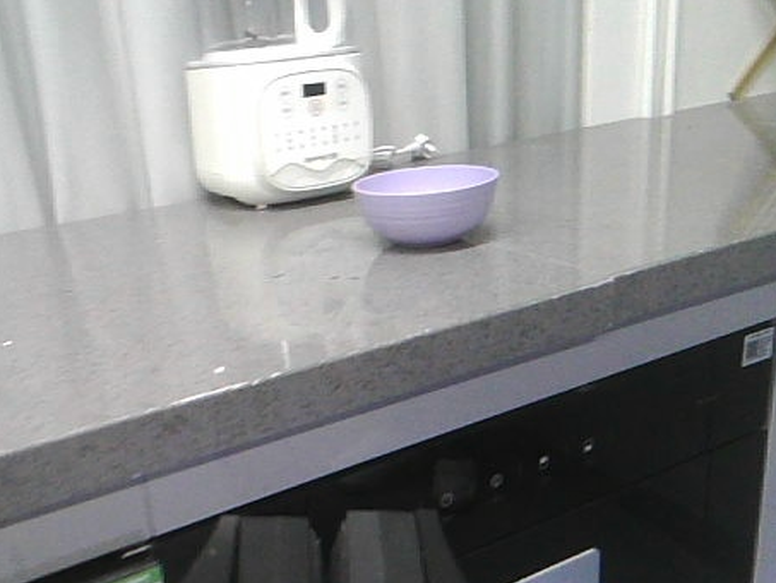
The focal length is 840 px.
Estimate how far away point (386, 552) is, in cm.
10.5
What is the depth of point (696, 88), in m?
1.497
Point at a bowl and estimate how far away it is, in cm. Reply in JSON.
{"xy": [423, 204], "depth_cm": 73.6}
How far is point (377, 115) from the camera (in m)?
1.254
